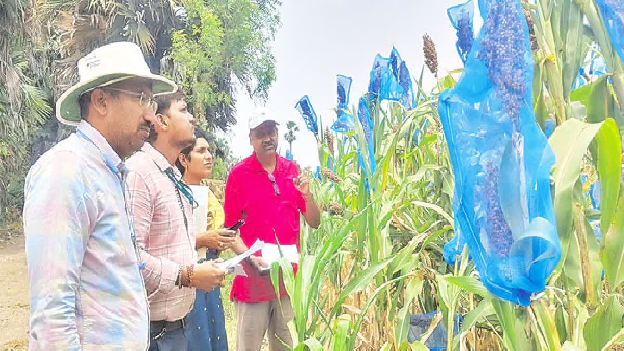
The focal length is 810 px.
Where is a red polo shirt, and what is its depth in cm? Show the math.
Pixel: (262, 218)
Endpoints: (256, 301), (277, 155)
Span in pixels = √((277 − 256)² + (301 − 155)²) = 148 px
True span ≈ 63.6 cm
Depth = focal length × true span / span in pixels = 810 × 63.6 / 148 = 348.1 cm
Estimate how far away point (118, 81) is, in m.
2.166
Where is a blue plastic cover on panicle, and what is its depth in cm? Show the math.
Pixel: (367, 138)
Endpoints: (362, 96), (368, 190)
Span in pixels = √((368 − 362)² + (190 − 96)²) = 94 px
True span ≈ 38.2 cm
Depth = focal length × true span / span in pixels = 810 × 38.2 / 94 = 329.2 cm
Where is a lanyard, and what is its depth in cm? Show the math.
Pixel: (121, 184)
Endpoints: (78, 129), (144, 267)
Span in pixels = √((144 − 78)² + (267 − 129)²) = 153 px
True span ≈ 41.1 cm
Depth = focal length × true span / span in pixels = 810 × 41.1 / 153 = 217.6 cm
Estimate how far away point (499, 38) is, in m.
1.698
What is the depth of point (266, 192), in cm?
348.6
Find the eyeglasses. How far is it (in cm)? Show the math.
Pixel: (141, 98)
Endpoints: (102, 88), (157, 105)
Span in pixels = √((157 − 102)² + (105 − 88)²) = 58 px
True span ≈ 15.7 cm
Depth = focal length × true span / span in pixels = 810 × 15.7 / 58 = 219.3 cm
